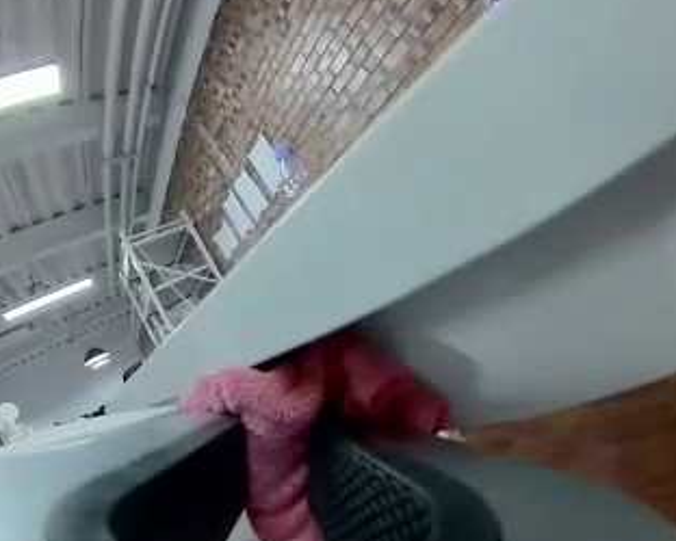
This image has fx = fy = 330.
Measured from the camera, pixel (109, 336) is 13 ft away.
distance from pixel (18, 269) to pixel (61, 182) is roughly 4 ft
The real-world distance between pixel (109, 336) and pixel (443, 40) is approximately 17 ft.
